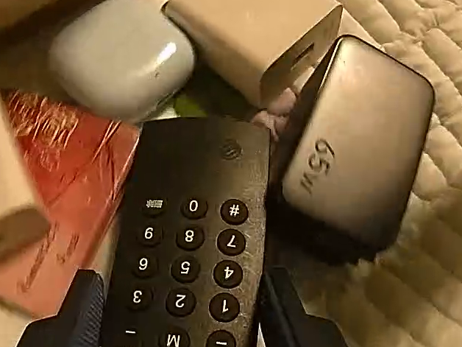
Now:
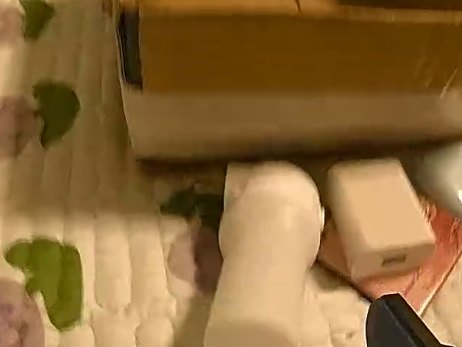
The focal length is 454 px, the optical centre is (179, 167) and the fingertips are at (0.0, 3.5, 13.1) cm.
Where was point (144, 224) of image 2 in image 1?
out of view
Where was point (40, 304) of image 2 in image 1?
out of view
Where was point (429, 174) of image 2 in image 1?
[60, 68]
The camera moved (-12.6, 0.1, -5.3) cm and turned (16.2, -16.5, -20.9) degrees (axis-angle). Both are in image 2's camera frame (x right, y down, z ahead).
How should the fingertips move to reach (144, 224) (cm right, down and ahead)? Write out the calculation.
In image 1: out of view, so can't triangulate
Depth by eye ≈ 21.0 cm
Right of the camera = (x − centre x) × depth / focal length = (144 − 179) × 21.0 / 454 = -1.6 cm
Down from the camera = (y − centre y) × depth / focal length = (224 − 167) × 21.0 / 454 = 2.6 cm
From the fingertips = (right, down, depth) − fingertips = (-1.6, 2.6, 21.0) − (0.0, 3.5, 13.1) = (-1.6, -0.9, 7.9) cm
Would closing now pinch that exact spot? no
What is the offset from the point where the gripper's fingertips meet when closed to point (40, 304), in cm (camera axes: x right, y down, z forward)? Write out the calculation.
In image 1: out of view, so can't triangulate
Depth by eye ≈ 17.3 cm
Right of the camera ≈ -5.7 cm
Down from the camera ≈ 5.6 cm
From the fingertips = (right, down, depth) − fingertips = (-5.7, 5.6, 17.3) − (0.0, 3.5, 13.1) = (-5.7, 2.1, 4.2) cm
Would closing now pinch that exact spot? no
